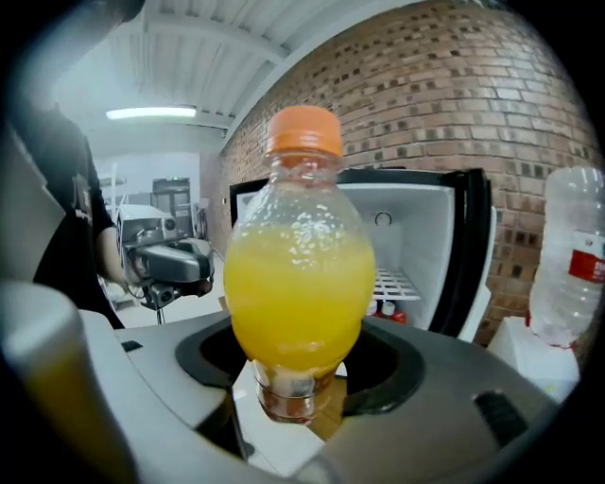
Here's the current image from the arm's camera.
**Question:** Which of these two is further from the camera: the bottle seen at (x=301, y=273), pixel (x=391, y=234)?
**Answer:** Pixel (x=391, y=234) is the farther one.

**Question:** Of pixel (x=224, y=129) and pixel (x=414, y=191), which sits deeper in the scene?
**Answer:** Pixel (x=224, y=129) sits farther back.

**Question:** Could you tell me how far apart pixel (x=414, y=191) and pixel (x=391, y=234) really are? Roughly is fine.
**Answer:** The distance is about 0.2 metres.

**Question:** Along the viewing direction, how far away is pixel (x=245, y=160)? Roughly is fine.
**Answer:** 1.6 metres or so.

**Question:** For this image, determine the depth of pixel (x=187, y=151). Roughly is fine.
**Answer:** About 2.0 metres.

